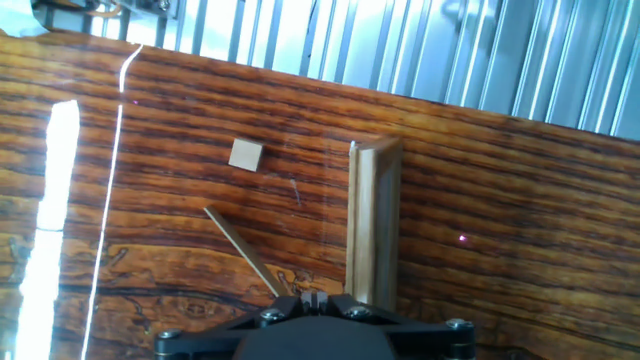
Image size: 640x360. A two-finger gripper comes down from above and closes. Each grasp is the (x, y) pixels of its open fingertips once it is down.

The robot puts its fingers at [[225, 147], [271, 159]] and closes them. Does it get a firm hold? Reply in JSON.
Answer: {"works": true}

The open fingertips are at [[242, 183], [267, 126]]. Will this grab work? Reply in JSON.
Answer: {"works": true}

